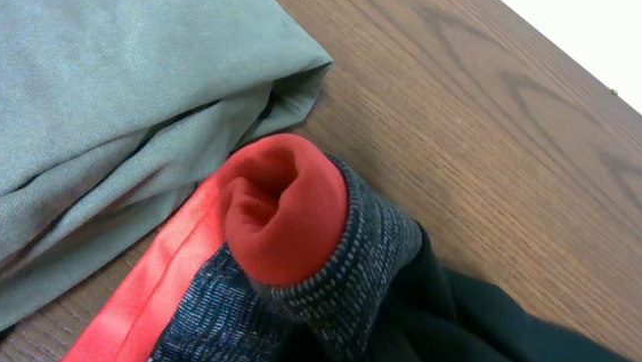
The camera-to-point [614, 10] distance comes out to 30.3 cm.
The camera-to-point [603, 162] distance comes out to 29.4 cm.
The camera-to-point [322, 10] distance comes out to 25.4 cm.
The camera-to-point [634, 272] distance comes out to 25.3 cm.
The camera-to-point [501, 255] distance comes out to 21.9 cm.
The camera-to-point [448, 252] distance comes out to 20.7 cm.
